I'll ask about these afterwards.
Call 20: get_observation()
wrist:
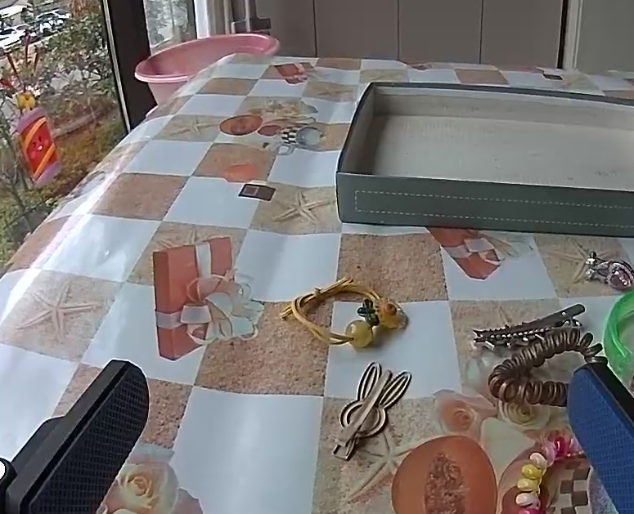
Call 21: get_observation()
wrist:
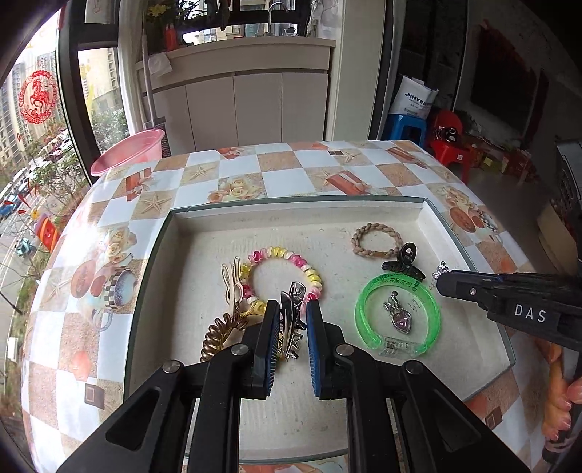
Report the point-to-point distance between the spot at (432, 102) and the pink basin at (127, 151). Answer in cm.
It's about 192.0cm.
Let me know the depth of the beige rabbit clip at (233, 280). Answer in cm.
17.9cm, roughly.
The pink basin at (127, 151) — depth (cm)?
Its depth is about 82.7cm.
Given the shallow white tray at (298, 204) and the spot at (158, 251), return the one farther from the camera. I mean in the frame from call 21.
The shallow white tray at (298, 204).
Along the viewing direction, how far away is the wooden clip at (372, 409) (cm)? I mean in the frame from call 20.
21.7cm or so.
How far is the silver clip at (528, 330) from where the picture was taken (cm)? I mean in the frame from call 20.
Roughly 23.7cm from the viewpoint.
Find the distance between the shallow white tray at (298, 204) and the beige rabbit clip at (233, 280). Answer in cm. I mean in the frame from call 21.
My estimate is 9.8cm.
